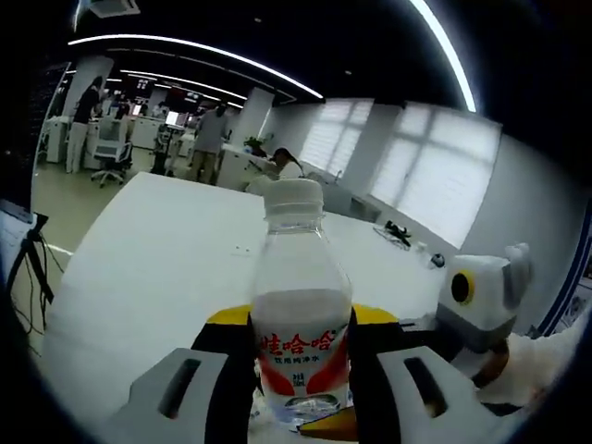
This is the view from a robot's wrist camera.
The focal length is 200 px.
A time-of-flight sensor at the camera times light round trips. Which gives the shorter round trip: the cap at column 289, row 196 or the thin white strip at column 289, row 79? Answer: the cap
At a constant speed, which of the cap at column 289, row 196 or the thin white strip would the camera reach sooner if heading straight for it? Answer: the cap
